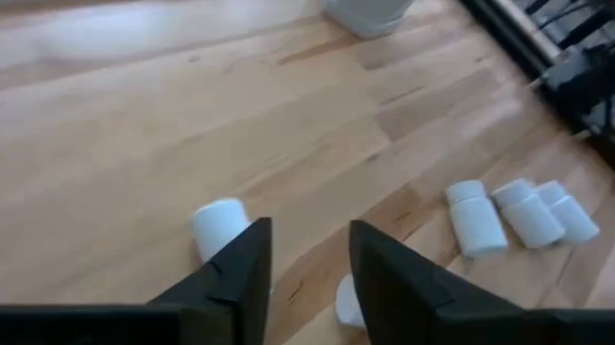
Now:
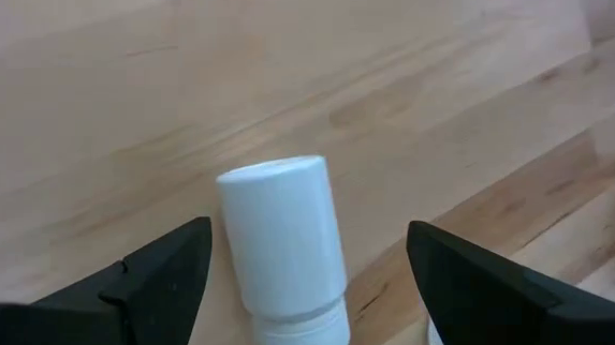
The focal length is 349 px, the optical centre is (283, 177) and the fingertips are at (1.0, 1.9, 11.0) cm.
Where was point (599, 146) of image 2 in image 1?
[419, 191]
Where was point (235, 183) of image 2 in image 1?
[199, 213]
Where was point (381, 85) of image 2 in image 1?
[273, 173]
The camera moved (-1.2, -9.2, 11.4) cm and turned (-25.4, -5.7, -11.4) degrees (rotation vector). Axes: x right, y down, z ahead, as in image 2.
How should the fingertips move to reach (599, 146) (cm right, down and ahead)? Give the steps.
In image 1: (419, 191)
Lens distortion: small
With the camera's turn undone = (419, 191) rotated by (25.4, 5.7, 11.4) degrees = (482, 61)
Disparity in x = 482 - 599 = -117 px
Pixels from centre = 482 - 283 = 199 px
Depth = (focal length * move right - pixels from centre * move ahead) / disparity = (349 * (-1.2) - 199 * 11.4) / (-117) = (-418.8 - 2268.6) / (-117) = -2687.4 / (-117) = 23.0 cm
Right of the camera: about 21.1 cm
Down from the camera: about -2.1 cm
From the fingertips = (right, down, depth) - fingertips = (21.1, -2.1, 23.0) - (1.0, 1.9, 11.0) = (20.1, -4.0, 12.0) cm
Between the fingers? no
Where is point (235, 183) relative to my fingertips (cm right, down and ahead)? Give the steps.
In image 1: (199, 213)
Lens distortion: small
With the camera's turn undone = (199, 213) rotated by (25.4, 5.7, 11.4) degrees = (242, 40)
Disparity in y = 40 - 183 = -143 px
Pixels from centre = 40 - 177 = -137 px
Depth = (focal length * move down - pixels from centre * move ahead) / disparity = (349 * (-9.2) - (-137) * 11.4) / (-143) = (-3210.8 - (-1561.8)) / (-143) = -1649 / (-143) = 11.5 cm
Right of the camera = (x - centre x) * depth / focal length = (235 - 283) * 11.5 / 349 = -1.6 cm
Down from the camera = (y - centre y) * depth / focal length = (183 - 177) * 11.5 / 349 = 0.2 cm
From the fingertips = (right, down, depth) - fingertips = (-1.6, 0.2, 11.5) - (1.0, 1.9, 11.0) = (-2.6, -1.7, 0.5) cm
Between the fingers? maybe
